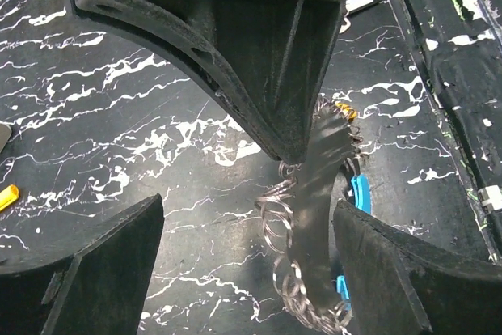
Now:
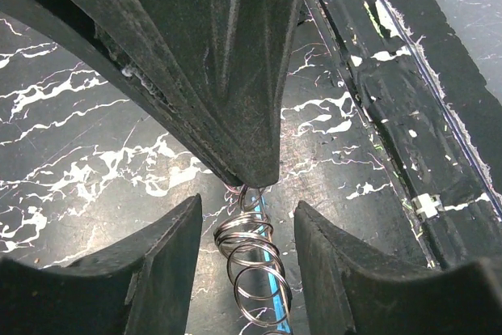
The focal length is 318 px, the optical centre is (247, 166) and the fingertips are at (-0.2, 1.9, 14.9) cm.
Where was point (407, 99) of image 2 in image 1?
[485, 86]
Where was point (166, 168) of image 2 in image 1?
[235, 141]
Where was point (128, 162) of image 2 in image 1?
[201, 133]
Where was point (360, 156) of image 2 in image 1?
[426, 142]
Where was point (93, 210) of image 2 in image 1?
[168, 174]
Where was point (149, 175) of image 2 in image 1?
[218, 146]
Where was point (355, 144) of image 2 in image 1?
[422, 130]
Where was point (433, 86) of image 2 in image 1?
out of view
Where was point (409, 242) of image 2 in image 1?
[471, 232]
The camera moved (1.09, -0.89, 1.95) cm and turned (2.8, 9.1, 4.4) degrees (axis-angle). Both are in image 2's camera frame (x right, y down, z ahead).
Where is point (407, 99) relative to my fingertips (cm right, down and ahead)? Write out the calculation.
Match in image 1: (485, 86)
Lens distortion: small
Without the rotation = (485, 86) rotated by (-2.8, -9.1, -4.4) degrees = (407, 95)
Shift in y = 95 − 99 = -4 px, too small to triangulate
Estimated depth ≈ 31.6 cm
Right of the camera ≈ 16.1 cm
Down from the camera ≈ -6.8 cm
Offset = (right, down, depth) − fingertips = (16.1, -6.8, 31.6) − (-0.2, 1.9, 14.9) = (16.3, -8.7, 16.7) cm
Would the fingertips close on that exact spot? no
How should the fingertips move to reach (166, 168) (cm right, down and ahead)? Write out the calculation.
Match in image 1: (235, 141)
Lens distortion: small
Without the rotation = (235, 141) rotated by (-2.8, -9.1, -4.4) degrees = (182, 159)
Shift in x = 182 − 166 = 16 px
Pixels from centre = 182 − 247 = -65 px
Depth = (focal length × move right − pixels from centre × move ahead) / shift = (318 × 1.09 − (-65) × 1.95) / 16 = (346.62 − (-126.75)) / 16 = 473.37 / 16 = 29.6 cm
Right of the camera = (x − centre x) × depth / focal length = (166 − 247) × 29.6 / 318 = -7.5 cm
Down from the camera = (y − centre y) × depth / focal length = (168 − 166) × 29.6 / 318 = 0.2 cm
Offset = (right, down, depth) − fingertips = (-7.5, 0.2, 29.6) − (-0.2, 1.9, 14.9) = (-7.3, -1.7, 14.7) cm
Would the fingertips close on that exact spot? no
